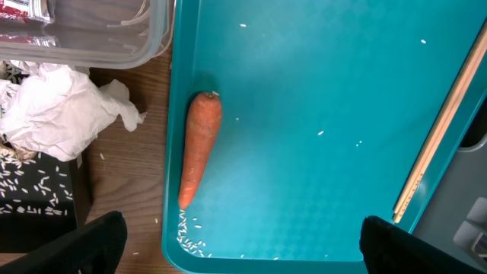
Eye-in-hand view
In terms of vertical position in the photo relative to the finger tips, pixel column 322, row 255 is further down.
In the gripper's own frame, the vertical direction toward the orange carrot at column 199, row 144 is down.
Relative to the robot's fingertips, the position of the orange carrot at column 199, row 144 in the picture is higher.
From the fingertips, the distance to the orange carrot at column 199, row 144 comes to 5.3 inches.
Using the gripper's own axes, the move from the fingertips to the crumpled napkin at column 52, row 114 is 5.0 inches left, 0.5 inches up and 3.3 inches forward.
